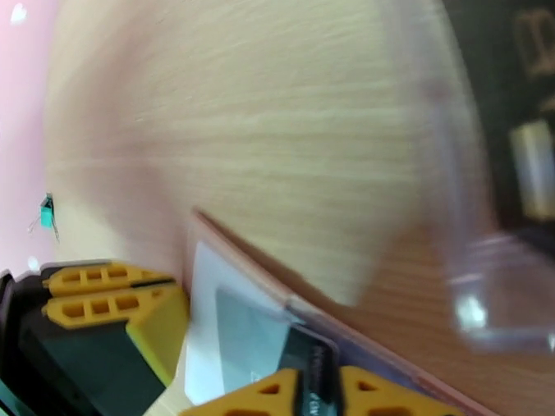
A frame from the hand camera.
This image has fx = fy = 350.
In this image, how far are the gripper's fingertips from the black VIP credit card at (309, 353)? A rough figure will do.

0.01 m

